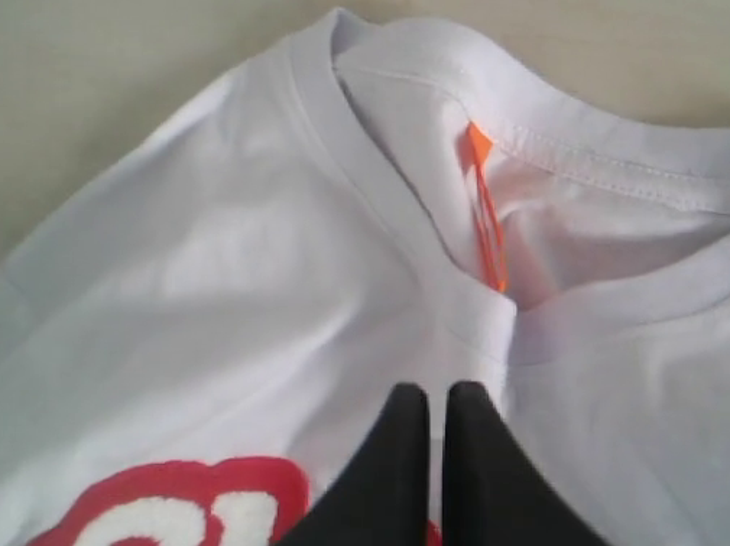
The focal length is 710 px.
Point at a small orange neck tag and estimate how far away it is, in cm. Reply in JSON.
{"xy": [489, 227], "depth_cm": 22.4}
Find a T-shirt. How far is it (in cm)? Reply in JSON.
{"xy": [681, 335], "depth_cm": 20.8}
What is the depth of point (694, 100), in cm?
21.0
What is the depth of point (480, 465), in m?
0.089
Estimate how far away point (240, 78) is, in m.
0.250
